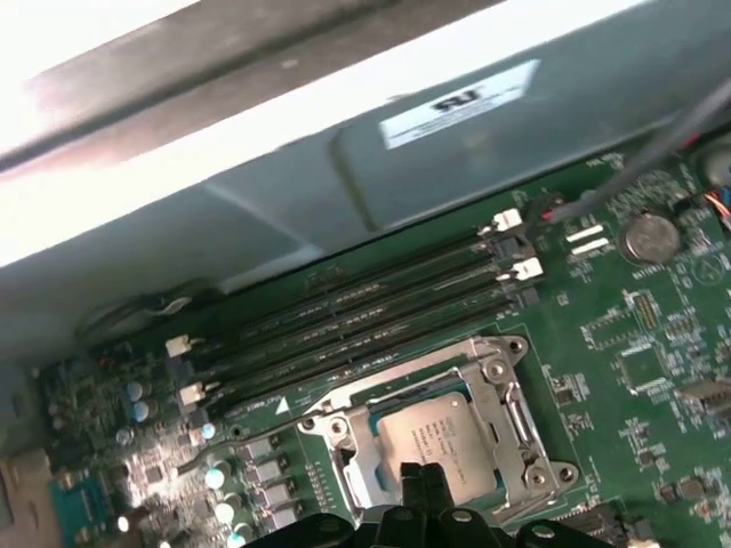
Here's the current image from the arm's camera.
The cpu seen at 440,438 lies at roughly 0.183 m from the camera.
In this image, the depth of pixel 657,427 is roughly 0.183 m.
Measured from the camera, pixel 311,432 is 0.189 m away.
